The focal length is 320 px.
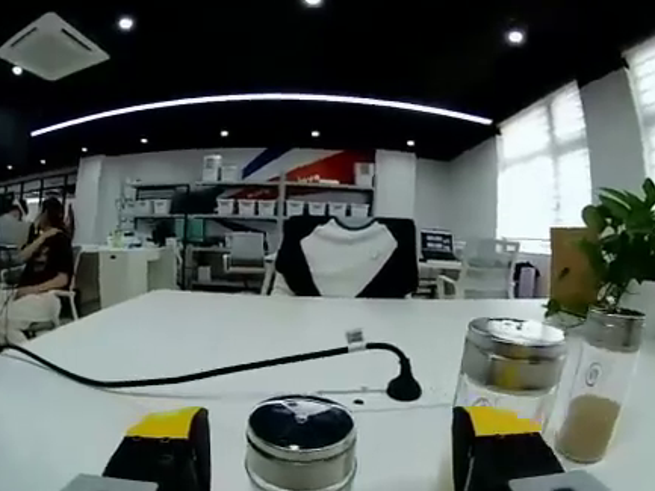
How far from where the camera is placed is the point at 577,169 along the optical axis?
2266 millimetres

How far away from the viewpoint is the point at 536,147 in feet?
9.596

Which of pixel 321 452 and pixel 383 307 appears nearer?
pixel 321 452

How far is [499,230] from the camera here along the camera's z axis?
12.281 feet

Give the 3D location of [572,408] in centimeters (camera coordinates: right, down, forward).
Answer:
(19.2, 12.3, 16.8)

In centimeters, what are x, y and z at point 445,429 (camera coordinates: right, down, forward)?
(10.5, 16.1, 23.2)

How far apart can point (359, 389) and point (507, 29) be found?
3274 mm

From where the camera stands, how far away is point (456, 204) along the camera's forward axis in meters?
5.136

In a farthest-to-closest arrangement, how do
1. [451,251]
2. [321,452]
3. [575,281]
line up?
[451,251] → [575,281] → [321,452]

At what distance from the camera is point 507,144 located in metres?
3.547

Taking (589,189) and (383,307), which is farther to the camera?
(589,189)

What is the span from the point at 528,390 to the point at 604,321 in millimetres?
120

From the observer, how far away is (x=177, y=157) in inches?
196.62

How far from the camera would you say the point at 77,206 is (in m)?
4.305

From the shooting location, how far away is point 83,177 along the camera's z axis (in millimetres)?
4387

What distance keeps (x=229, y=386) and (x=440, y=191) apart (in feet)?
17.837

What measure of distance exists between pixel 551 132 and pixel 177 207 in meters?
4.280

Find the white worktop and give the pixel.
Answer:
[21,425]
